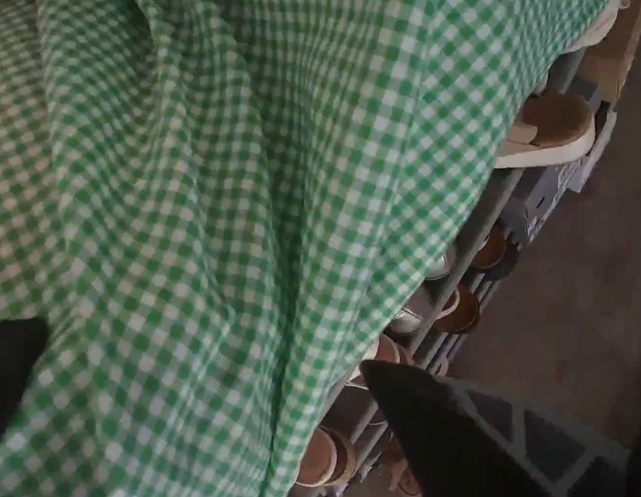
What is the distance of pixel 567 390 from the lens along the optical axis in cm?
92.7

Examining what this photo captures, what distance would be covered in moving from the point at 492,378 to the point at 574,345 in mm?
167

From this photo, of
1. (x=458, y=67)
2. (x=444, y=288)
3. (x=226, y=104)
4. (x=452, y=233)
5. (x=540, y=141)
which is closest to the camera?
(x=226, y=104)

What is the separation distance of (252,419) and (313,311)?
3.5cm

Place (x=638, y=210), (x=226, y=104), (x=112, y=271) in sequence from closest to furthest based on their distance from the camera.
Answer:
(x=112, y=271) < (x=226, y=104) < (x=638, y=210)

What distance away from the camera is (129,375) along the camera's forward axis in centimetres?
9.6

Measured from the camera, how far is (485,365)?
3.241 feet

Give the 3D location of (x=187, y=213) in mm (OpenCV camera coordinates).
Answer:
(-30, -8, 106)

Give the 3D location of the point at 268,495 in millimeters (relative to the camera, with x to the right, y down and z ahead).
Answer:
(-16, 87, 160)

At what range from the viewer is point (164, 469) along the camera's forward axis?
10.6cm

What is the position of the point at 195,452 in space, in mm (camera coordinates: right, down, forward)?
(-30, 53, 115)

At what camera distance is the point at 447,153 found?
173 mm

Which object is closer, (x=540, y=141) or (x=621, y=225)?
(x=540, y=141)

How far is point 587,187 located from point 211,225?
1.094 meters

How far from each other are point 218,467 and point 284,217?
0.071 metres

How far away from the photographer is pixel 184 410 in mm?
110

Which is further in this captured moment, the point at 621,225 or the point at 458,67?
the point at 621,225

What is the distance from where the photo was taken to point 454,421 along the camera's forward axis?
0.285 ft

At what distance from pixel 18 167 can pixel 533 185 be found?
57.0 centimetres

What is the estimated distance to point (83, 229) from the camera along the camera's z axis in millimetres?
96

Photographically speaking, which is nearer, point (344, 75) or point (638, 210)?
point (344, 75)

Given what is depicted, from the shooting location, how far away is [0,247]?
0.317 ft

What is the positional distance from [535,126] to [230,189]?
0.443 meters
